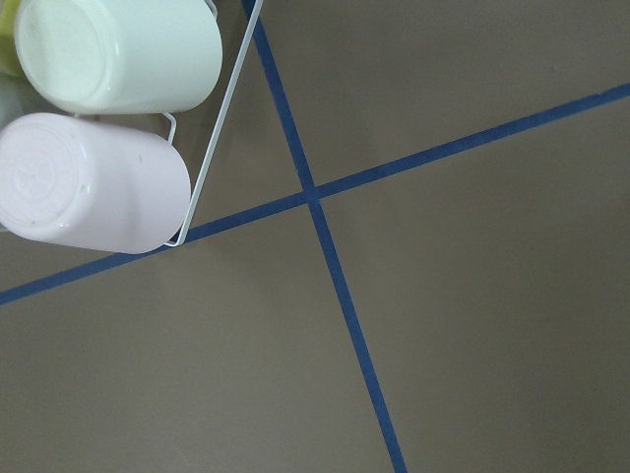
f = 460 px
depth of the point at <611, 398> 0.366 metres
What's the range from the camera to the point at <427, 15>? 0.345 metres
How much farther into the scene does the point at <43, 457> lie than the point at <43, 180>? 0.179 metres
Compute the depth of the point at <83, 316> in camera coordinates. 0.369 metres
Does the point at <610, 125> lie beyond 0.5 metres of the camera? nope
0.9 metres: is the point at <490, 197> farther than that from the camera? nope
